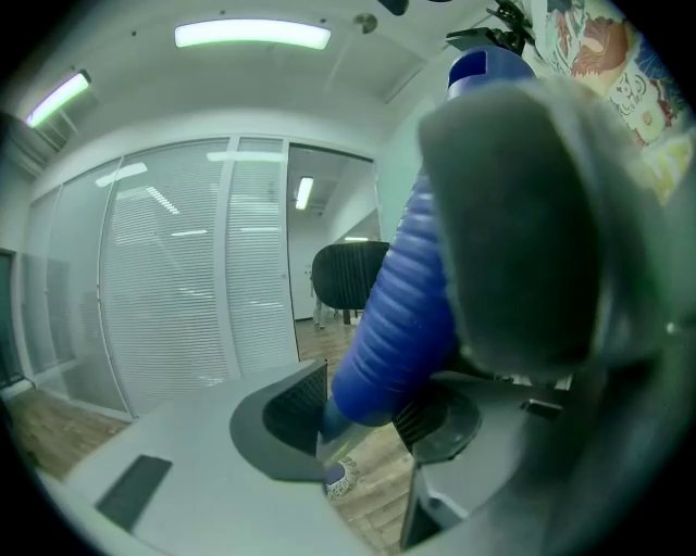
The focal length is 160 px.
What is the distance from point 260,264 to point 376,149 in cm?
164.2

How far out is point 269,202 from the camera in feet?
3.696

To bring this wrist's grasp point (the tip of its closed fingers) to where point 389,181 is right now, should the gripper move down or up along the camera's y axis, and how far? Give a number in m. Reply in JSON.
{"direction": "up", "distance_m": 0.934}

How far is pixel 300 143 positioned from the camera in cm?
122.8

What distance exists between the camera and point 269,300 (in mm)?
1108

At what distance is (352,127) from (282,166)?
970mm

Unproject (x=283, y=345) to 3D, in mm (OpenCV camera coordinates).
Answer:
(-519, 513, 1126)

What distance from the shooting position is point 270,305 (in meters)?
1.107

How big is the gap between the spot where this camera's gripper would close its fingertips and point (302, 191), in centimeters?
332.6

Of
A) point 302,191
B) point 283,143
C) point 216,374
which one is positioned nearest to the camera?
point 216,374

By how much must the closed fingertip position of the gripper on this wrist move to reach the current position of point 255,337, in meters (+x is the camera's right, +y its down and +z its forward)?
(-0.710, 0.376, 0.934)

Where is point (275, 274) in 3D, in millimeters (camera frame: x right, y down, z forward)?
(-562, -26, 1136)

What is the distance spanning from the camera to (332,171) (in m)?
2.720

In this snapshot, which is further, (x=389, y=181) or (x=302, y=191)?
(x=302, y=191)

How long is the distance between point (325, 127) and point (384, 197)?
0.965 m

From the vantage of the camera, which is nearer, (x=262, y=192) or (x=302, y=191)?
(x=262, y=192)

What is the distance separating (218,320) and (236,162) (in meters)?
1.243

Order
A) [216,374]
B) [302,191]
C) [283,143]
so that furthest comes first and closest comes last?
[302,191] → [283,143] → [216,374]

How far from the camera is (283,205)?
3.849 feet

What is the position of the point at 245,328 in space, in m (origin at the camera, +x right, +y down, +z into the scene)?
(-0.763, 0.362, 1.020)

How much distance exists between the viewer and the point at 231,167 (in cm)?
98.4

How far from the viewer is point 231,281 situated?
3.270ft

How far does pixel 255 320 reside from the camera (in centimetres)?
105.4

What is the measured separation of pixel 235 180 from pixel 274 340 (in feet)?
4.169

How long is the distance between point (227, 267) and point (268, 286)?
318mm

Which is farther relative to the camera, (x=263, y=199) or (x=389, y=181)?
(x=389, y=181)
